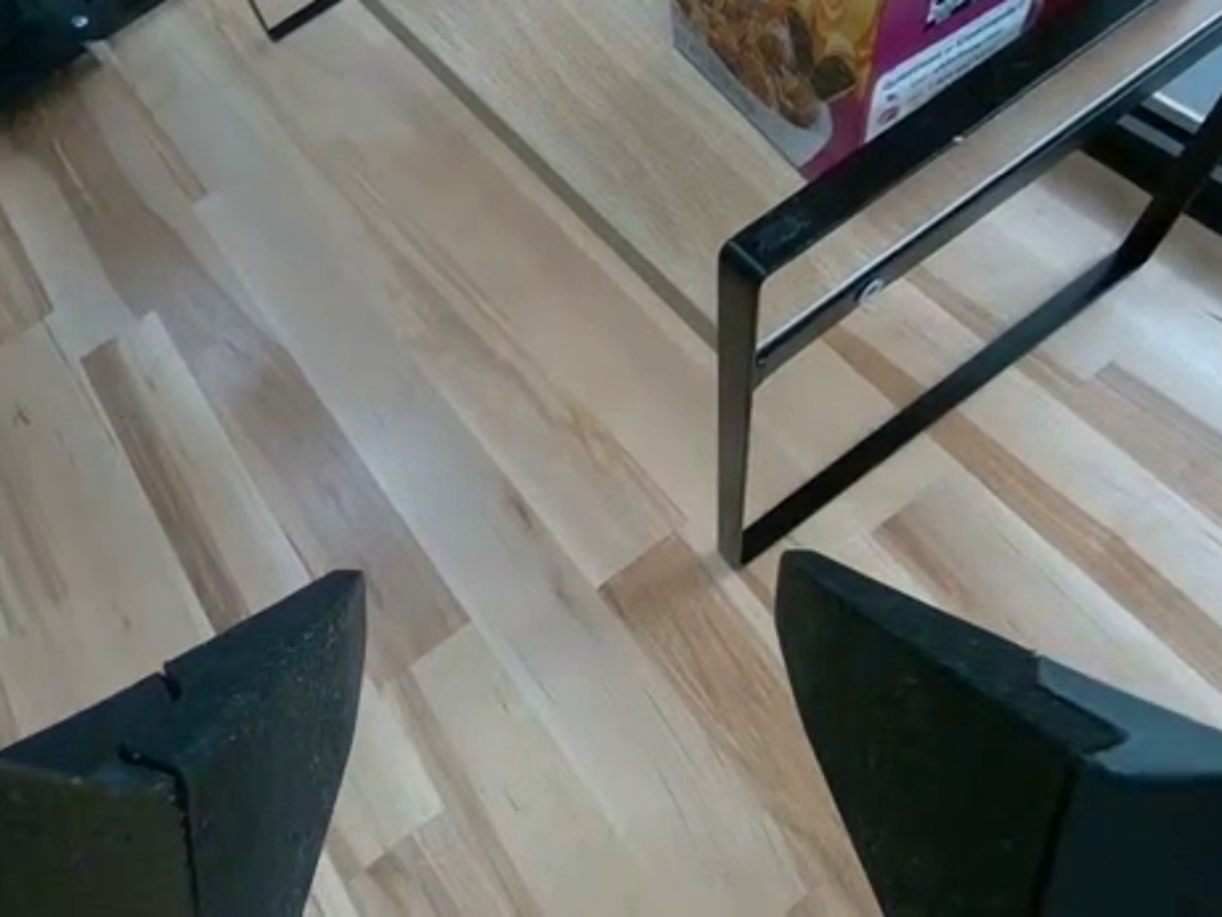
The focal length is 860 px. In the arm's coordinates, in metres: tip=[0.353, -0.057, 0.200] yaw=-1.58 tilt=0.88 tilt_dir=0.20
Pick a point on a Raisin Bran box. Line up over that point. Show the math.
Raisin Bran box: pixel (828, 43)
Where the gripper would land: (670, 781)
Error right in the picture ≈ 0.051 m
Error up in the picture ≈ 0.108 m
Picture right, in the arm's axes = (cos(yaw), sin(yaw)) = (cos(-1.58), sin(-1.58)) = (-0.009, -1.000)
Picture up, in the arm's axes = (-sin(yaw), cos(yaw)) = (1.000, -0.009)
Move = error right × picture right + error up × picture up = 0.051 × (-0.009, -1.000) + 0.108 × (1.000, -0.009) = (0.108, -0.052) m
New position = tip + move = (0.353, -0.057) + (0.108, -0.052) = (0.461, -0.109) m
Distance to move = √(0.108² + (-0.052)²) = 0.120 m
Lined up before the move (within 0.02 m)? 0.120 ≥ 0.02, so no
